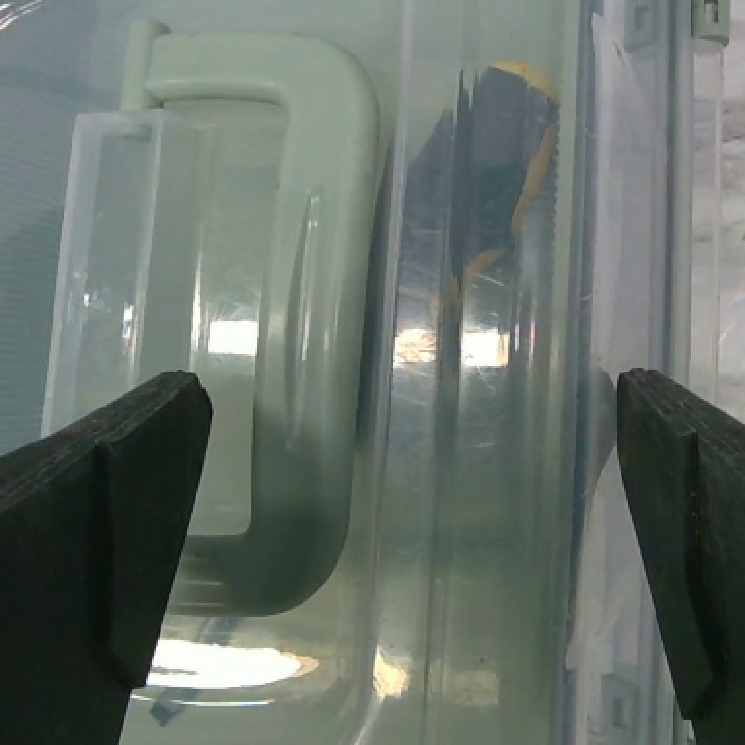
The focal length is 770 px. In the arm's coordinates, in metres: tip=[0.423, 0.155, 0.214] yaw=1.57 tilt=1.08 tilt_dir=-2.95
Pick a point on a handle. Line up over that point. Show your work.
Handle: pixel (263, 570)
Where the gripper would land: (583, 405)
Offset right in the image ≈ -0.041 m
Offset up in the image ≈ -0.039 m
Image right, in the arm's axes = (cos(yaw), sin(yaw)) = (cos(1.57), sin(1.57)) = (0.001, 1.000)
Image up, in the arm's axes = (-sin(yaw), cos(yaw)) = (-1.000, 0.001)
Move = offset right · image right + offset up · image up = -0.041 · (0.001, 1.000) + (-0.039) · (-1.000, 0.001) = (0.039, -0.041) m
Goal = tip + move = (0.423, 0.155) + (0.039, -0.041) = (0.462, 0.114) m
Length of the move = √(0.039² + (-0.041)²) = 0.057 m
Lined up to begin with (within 0.02 m)? 0.057 ≥ 0.02, so no
